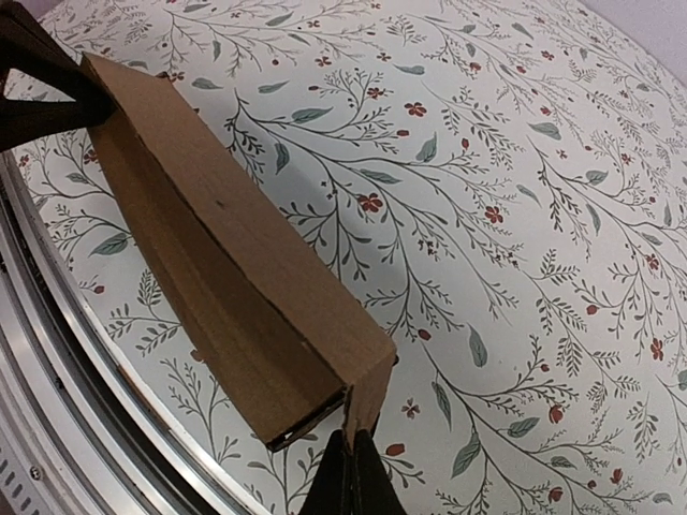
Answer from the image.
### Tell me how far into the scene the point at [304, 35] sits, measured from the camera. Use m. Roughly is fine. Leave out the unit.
0.30

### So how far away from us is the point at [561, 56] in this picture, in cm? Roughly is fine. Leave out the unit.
32

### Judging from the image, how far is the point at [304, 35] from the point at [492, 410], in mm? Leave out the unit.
344

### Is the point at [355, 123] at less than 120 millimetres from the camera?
No.

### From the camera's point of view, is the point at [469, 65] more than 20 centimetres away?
Yes.

